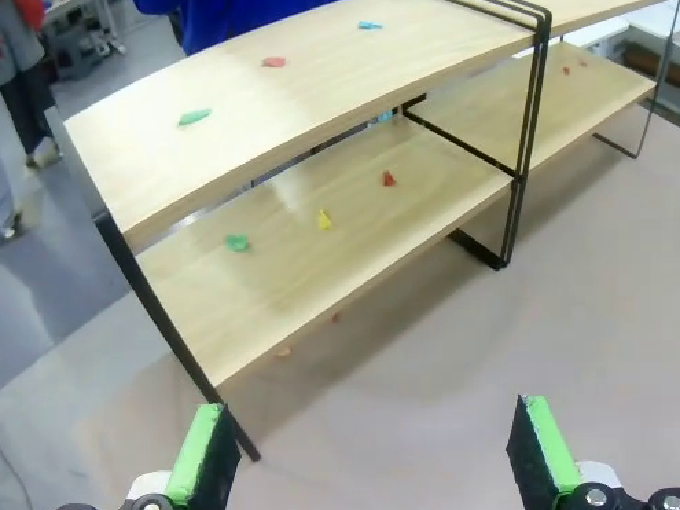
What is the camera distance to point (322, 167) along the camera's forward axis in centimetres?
59.2

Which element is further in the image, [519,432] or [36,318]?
[36,318]

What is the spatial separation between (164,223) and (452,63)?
249 mm

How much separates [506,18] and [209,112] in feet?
0.96

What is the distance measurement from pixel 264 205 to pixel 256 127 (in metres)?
0.23

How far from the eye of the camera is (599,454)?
46.7cm

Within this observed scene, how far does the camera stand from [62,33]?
3331 millimetres

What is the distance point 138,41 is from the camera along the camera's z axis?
3.84m

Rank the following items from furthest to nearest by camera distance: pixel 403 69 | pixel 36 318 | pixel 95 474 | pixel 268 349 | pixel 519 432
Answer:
pixel 36 318
pixel 95 474
pixel 268 349
pixel 403 69
pixel 519 432

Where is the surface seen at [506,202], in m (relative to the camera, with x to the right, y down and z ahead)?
(0.258, -0.084, 0.748)

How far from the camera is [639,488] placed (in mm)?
430

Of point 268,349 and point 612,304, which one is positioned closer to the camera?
point 268,349

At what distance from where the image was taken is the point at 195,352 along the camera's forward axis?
0.43 meters

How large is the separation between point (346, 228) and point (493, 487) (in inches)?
12.30

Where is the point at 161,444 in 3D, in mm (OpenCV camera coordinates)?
(-214, 220, 535)

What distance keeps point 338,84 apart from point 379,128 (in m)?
0.29

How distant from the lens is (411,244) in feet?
1.60

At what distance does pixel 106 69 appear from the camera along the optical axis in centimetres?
352.0

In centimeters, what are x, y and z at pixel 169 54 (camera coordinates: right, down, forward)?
(-133.4, -155.5, 351.7)

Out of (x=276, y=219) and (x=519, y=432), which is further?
(x=276, y=219)

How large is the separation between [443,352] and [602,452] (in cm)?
22.5

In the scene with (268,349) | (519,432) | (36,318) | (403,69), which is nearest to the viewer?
(519,432)

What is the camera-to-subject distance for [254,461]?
51.3 centimetres
